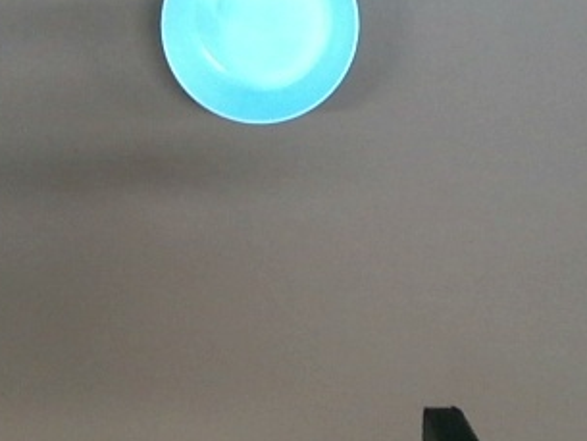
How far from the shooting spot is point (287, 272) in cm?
55.2

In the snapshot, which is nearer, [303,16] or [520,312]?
[303,16]

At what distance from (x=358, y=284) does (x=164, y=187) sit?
0.518ft

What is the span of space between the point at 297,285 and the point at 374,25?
195 millimetres

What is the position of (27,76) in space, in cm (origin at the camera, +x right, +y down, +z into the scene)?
(-18.3, -9.9, 49.6)

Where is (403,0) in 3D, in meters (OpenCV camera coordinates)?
(0.072, -0.145, 0.485)

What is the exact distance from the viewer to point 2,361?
57.2 cm

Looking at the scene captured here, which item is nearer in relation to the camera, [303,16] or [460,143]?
[303,16]

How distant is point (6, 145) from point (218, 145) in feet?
0.492

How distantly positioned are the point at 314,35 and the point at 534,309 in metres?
0.259

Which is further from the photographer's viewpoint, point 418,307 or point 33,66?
point 418,307

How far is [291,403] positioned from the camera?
1.932 feet

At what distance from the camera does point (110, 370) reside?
1.891 feet

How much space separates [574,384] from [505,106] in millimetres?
225

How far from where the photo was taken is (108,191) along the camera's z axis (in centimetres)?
52.7

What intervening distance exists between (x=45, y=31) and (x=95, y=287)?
0.190 m

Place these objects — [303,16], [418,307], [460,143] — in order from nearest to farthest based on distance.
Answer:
[303,16] < [460,143] < [418,307]

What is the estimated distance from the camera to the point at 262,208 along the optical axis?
1.753ft

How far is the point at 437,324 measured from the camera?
0.568 m

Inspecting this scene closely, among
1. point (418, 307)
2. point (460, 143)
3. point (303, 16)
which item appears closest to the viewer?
point (303, 16)

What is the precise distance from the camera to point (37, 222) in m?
0.533

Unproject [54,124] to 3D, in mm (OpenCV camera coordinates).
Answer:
(-167, -67, 508)

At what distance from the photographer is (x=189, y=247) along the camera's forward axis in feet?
1.781
